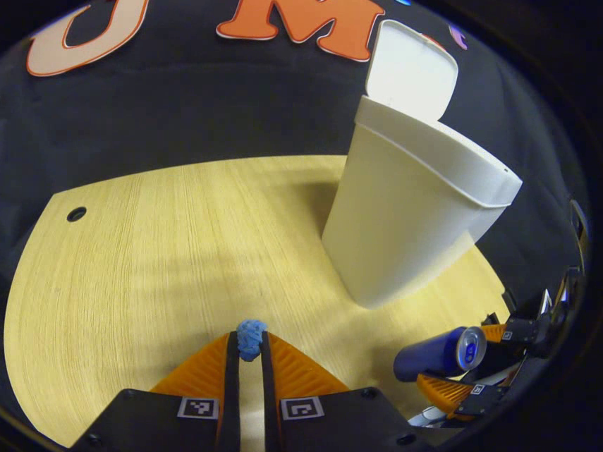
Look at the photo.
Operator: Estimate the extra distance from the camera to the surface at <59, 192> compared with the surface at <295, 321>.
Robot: ~0.064 m
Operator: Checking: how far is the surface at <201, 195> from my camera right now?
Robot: ~0.369 m
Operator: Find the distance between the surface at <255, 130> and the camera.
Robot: ~0.471 m
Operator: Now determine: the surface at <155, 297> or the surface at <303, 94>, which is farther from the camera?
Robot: The surface at <303, 94>
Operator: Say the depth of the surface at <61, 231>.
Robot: ~0.229 m
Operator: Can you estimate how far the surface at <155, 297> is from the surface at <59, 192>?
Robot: ~0.448 m
